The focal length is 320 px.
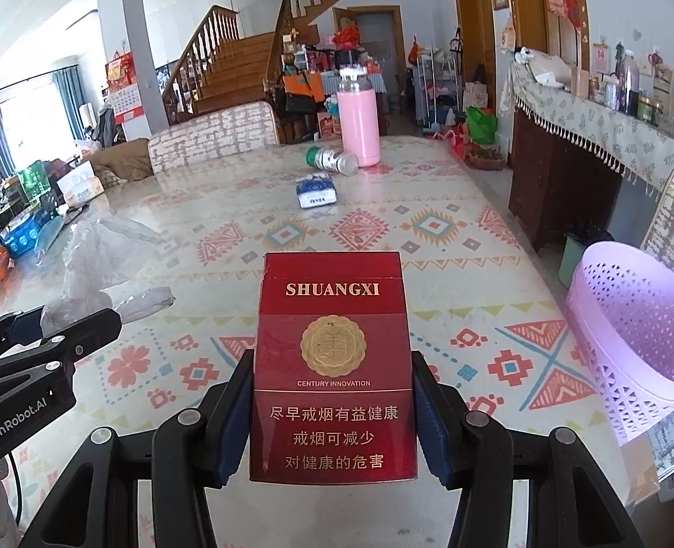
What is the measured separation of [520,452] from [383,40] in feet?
17.669

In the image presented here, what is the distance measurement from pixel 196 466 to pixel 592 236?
162.0cm

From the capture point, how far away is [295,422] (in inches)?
3.64

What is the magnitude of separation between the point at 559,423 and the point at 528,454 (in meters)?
0.150

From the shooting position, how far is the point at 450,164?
533 mm

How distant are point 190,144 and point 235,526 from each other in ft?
3.040

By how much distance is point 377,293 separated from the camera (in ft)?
0.376

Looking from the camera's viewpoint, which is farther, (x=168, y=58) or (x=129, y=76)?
(x=168, y=58)

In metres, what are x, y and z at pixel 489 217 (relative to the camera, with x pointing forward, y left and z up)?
(0.370, -0.199, 0.073)

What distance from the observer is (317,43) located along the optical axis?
2724 millimetres

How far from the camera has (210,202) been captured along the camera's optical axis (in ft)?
1.707

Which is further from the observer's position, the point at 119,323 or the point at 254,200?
the point at 254,200

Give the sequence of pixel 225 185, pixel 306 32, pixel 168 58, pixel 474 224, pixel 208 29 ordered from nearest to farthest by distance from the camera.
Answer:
pixel 474 224 → pixel 225 185 → pixel 306 32 → pixel 208 29 → pixel 168 58

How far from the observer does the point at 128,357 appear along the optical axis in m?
0.251

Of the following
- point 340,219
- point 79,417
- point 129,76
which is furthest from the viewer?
point 129,76

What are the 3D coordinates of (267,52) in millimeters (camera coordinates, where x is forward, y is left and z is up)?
(3365, 911, 2965)

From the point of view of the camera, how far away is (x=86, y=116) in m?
4.503

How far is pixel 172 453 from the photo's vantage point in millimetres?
57

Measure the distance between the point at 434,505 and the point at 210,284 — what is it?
11.76 inches

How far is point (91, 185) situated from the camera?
75.0cm

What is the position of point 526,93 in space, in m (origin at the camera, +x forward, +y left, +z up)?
(1.142, -0.937, 0.886)

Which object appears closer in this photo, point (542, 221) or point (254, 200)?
point (254, 200)

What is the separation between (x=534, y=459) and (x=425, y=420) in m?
0.036
